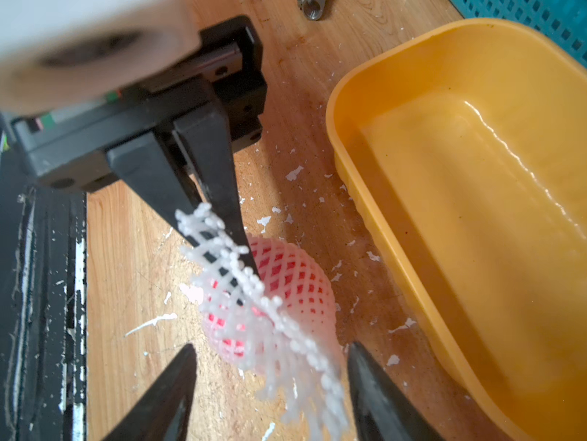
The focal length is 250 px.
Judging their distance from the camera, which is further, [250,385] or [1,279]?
[1,279]

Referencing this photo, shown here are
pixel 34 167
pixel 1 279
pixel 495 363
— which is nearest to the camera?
pixel 34 167

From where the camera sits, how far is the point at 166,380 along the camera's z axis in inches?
2.90

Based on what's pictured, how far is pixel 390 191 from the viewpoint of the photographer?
0.230 meters

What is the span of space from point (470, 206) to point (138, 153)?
0.800 feet

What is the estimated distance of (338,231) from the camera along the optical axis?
22.6 centimetres

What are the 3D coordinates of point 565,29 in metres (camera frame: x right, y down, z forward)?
(0.224, -0.147, 0.221)

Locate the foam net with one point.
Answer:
(283, 343)

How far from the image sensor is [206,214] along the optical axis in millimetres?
96

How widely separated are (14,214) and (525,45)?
514mm

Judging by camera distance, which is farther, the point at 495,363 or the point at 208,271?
the point at 495,363

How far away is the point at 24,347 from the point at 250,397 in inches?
8.91

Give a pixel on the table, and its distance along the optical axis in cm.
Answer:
[127, 267], 23.2 cm

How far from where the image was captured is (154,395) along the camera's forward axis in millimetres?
68

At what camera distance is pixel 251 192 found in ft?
0.800

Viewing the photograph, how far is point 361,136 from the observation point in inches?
9.77

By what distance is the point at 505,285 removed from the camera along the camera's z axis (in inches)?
7.88

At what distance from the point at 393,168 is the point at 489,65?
104 mm

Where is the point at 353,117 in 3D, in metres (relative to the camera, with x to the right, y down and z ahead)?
(0.056, -0.092, 0.237)
